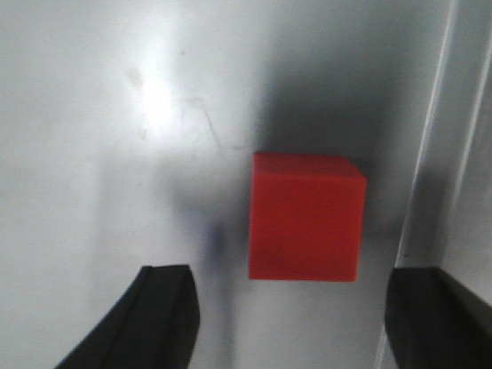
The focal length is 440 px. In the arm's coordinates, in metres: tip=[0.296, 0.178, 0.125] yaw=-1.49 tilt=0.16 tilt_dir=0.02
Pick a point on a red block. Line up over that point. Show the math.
Red block: at (308, 196)
Spot straight below the gripper: (282, 271)
Offset right in the picture ≈ 0.007 m
Offset up in the picture ≈ 0.023 m
Picture right, in the arm's axes = (cos(yaw), sin(yaw)) = (cos(-1.49), sin(-1.49)) = (0.081, -0.997)
Picture up, in the arm's axes = (-sin(yaw), cos(yaw)) = (0.997, 0.081)
Move = offset right × picture right + offset up × picture up = 0.007 × (0.081, -0.997) + 0.023 × (0.997, 0.081) = (0.023, -0.005) m
Goal = tip + move = (0.296, 0.178) + (0.023, -0.005) = (0.319, 0.173) m
Distance to move = √(0.023² + (-0.005)²) = 0.024 m
Lined up before moving (within 0.02 m)? 0.024 ≥ 0.02, so no
